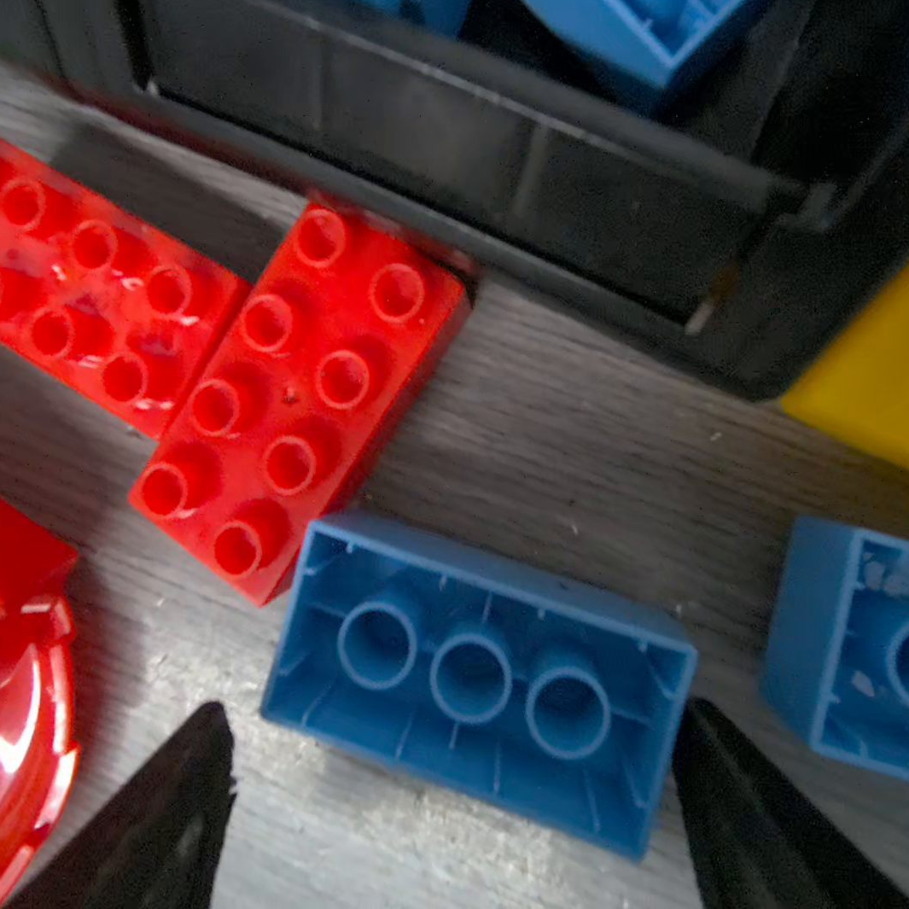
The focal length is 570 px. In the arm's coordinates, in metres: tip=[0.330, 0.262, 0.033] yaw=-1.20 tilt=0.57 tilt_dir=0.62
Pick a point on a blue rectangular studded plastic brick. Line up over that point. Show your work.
Blue rectangular studded plastic brick: at (468, 668)
Spot straight below the gripper: (456, 727)
Error right in the image: about 0.001 m
Error up in the image: about 0.008 m
Image right, in the arm's axes = (cos(yaw), sin(yaw)) = (cos(-1.20), sin(-1.20)) = (0.362, -0.932)
Image up, in the arm's axes = (-sin(yaw), cos(yaw)) = (0.932, 0.362)
Move = error right * image right + error up * image up = 0.001 * (0.362, -0.932) + 0.008 * (0.932, 0.362) = (0.008, 0.002) m
Goal = tip + move = (0.330, 0.262) + (0.008, 0.002) = (0.338, 0.264) m
Length of the move = sqrt(0.008^2 + 0.002^2) = 0.008 m
Lined up to begin with (within 0.02 m)? 0.008 < 0.02, so yes
